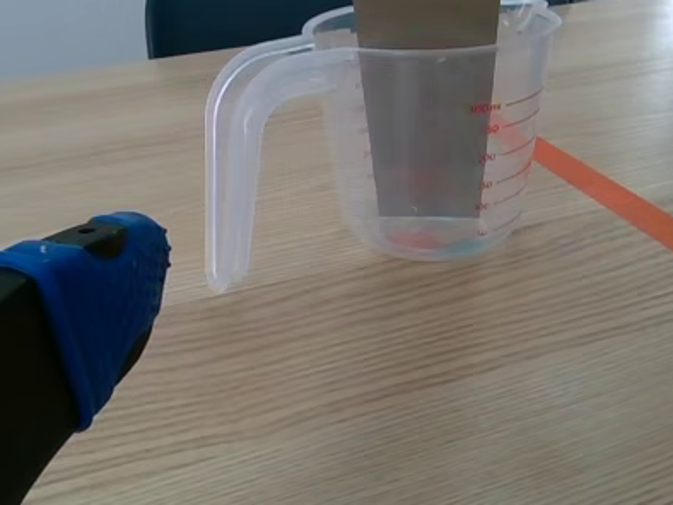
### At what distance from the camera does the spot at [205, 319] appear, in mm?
244 millimetres.

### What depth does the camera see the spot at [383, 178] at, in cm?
24 centimetres.

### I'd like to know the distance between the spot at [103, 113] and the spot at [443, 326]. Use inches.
13 inches.

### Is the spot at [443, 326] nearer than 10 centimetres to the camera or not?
Nope.

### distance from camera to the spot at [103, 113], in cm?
46 centimetres.

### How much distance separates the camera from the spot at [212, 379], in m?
0.22 metres.

